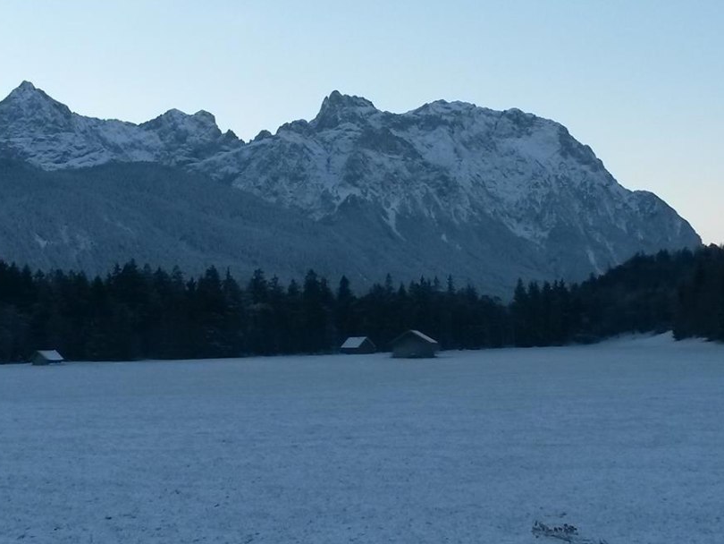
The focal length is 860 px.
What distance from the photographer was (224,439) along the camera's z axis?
2631 cm

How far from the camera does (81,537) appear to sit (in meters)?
15.0

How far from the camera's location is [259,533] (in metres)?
14.9

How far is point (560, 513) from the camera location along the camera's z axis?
15741 millimetres

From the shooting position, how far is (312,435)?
26.9 m

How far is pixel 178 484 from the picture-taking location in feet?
63.3

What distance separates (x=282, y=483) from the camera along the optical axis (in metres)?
19.1

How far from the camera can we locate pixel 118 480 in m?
19.9

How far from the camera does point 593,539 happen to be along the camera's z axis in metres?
14.0
